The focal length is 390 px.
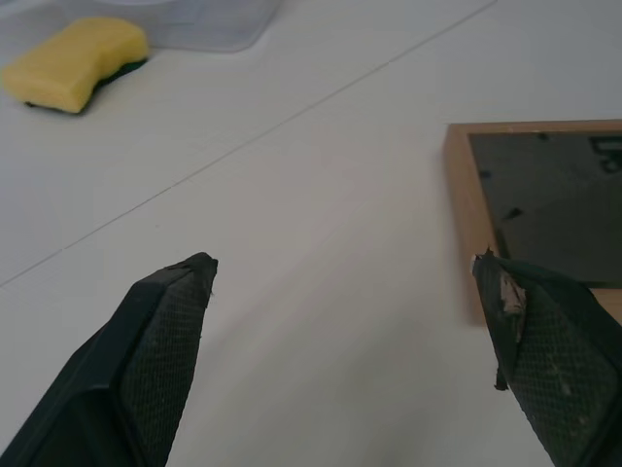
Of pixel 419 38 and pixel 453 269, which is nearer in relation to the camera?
pixel 453 269

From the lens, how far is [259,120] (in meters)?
0.262

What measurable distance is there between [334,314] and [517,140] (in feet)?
0.448

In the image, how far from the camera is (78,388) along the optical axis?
5.6cm

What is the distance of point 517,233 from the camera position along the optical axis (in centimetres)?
17.4

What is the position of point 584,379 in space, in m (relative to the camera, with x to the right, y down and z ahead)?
(0.045, 0.024, 0.062)

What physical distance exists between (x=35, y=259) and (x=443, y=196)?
9.12 inches

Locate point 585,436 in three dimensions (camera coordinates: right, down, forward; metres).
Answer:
(0.045, 0.033, 0.062)

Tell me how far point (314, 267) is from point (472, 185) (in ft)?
0.295

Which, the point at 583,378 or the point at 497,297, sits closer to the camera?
the point at 583,378

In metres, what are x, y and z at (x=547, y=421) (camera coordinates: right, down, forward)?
(0.044, 0.035, 0.070)

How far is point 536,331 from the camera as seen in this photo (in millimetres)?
74

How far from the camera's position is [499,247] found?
0.171m

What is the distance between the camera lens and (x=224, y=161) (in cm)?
24.3

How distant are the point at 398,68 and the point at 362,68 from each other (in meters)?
0.027

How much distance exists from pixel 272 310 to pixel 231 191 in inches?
3.28

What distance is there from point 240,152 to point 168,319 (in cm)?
18.8

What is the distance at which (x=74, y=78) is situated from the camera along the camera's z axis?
0.271m

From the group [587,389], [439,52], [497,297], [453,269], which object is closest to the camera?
[587,389]

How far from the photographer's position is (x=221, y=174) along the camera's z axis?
0.236 metres

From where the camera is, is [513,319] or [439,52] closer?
[513,319]

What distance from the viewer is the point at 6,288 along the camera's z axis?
0.204 meters

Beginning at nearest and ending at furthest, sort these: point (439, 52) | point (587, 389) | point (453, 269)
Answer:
1. point (587, 389)
2. point (453, 269)
3. point (439, 52)
